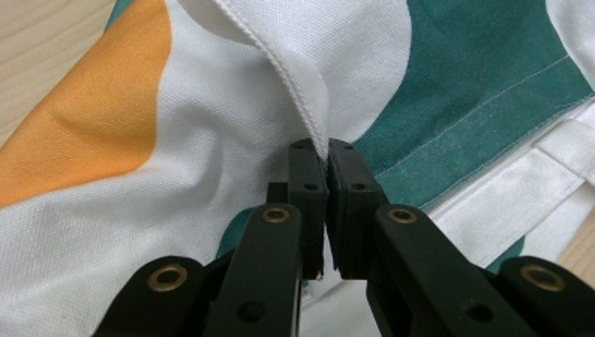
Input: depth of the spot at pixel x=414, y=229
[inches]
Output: 2.8 in.
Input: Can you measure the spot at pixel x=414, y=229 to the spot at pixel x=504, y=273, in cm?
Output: 1.8 cm.
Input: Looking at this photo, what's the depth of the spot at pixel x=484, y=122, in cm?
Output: 15.6 cm.
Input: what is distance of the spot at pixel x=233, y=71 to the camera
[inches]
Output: 4.7 in.
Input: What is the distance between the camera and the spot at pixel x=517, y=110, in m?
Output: 0.160 m.
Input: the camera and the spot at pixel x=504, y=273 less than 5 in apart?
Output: Yes.
